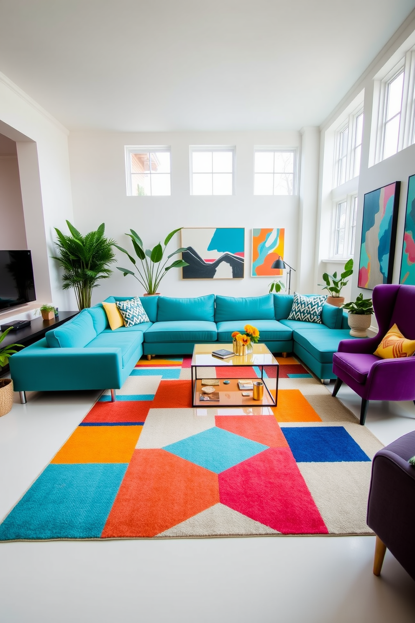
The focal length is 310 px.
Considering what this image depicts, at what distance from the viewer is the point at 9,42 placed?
3.17 meters

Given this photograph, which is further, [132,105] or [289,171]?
[289,171]

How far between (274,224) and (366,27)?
2.97 m

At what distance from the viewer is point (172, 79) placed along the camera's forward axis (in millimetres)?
3854

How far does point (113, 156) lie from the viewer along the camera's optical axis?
5527mm

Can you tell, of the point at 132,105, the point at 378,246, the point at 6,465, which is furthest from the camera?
the point at 132,105

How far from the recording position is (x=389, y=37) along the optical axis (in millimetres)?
3229

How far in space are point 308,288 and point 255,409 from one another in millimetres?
3687

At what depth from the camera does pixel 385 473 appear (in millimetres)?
1238

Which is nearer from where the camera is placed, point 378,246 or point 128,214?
point 378,246

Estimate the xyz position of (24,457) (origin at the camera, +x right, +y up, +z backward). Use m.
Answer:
(-1.25, -0.99, -2.11)

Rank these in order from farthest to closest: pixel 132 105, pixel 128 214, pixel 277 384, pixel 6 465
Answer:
pixel 128 214
pixel 132 105
pixel 277 384
pixel 6 465

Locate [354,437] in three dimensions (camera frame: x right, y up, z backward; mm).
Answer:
(1088, -927, -2291)

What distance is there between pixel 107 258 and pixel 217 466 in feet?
13.4

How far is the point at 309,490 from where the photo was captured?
1.78 meters

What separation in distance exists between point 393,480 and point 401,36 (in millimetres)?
4082

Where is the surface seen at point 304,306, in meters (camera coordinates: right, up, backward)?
(1.33, 0.07, -4.27)

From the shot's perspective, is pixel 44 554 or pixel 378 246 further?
pixel 378 246

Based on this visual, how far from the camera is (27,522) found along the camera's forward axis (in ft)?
5.23

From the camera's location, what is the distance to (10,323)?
12.6 ft

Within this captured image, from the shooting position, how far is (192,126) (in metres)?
5.25

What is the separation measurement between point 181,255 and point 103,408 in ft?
11.8

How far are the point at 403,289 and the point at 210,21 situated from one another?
3.06 m
